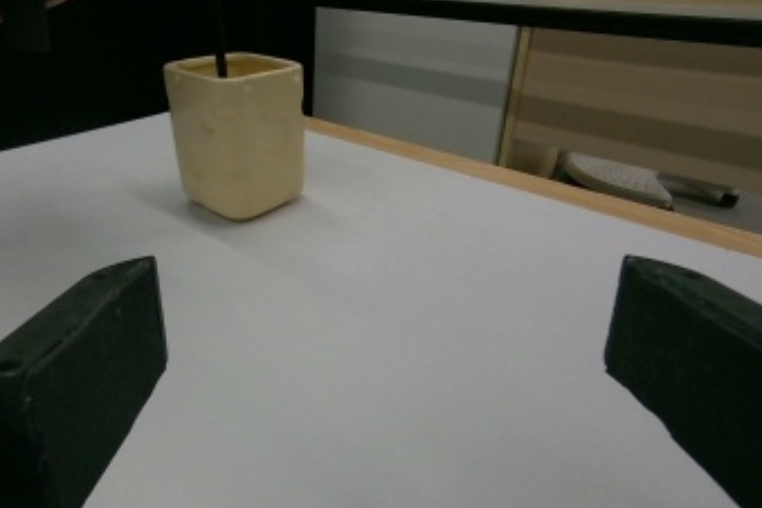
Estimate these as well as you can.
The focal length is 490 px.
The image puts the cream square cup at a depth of 33.7cm.
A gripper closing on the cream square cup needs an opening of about 9.7cm.
